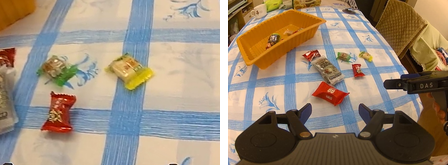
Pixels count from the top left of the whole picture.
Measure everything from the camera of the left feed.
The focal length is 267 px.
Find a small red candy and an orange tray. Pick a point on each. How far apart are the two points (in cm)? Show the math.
Small red candy: at (59, 113), depth ≈ 23.9 cm
Orange tray: at (5, 7), depth ≈ 33.7 cm
Offset in the image plane ≈ 16.7 cm
Depth offset = 33.7 − 23.9 = 9.8 cm
Distance = √(offset in the image plane² + depth offset²) = √(16.7² + 9.8²) = 19.4 cm
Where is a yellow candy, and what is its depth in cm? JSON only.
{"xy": [130, 70], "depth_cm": 25.3}
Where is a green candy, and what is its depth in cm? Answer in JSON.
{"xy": [55, 68], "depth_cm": 27.5}
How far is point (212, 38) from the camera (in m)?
0.263
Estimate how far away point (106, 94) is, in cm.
25.8
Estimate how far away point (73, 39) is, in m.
0.315
